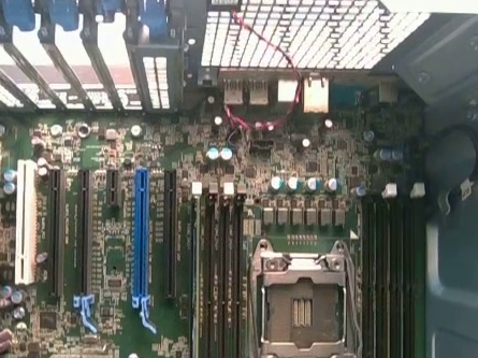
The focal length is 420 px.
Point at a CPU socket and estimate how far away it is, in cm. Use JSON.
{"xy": [302, 328], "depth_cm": 30.3}
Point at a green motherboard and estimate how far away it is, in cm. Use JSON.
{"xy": [230, 194], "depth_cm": 28.9}
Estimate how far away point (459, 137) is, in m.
0.272
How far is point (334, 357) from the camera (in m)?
0.299
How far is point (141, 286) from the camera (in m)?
0.298
